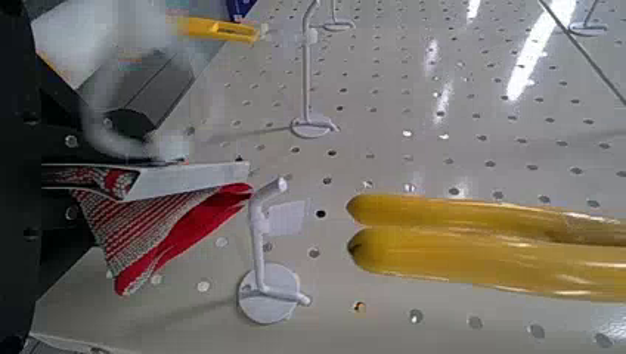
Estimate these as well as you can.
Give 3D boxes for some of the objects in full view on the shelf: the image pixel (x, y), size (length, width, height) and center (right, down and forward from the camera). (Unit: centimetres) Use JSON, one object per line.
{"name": "white hook", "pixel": [270, 292], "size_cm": [3.3, 3.0, 9.8], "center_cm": [-2.5, 3.2, 13.8]}

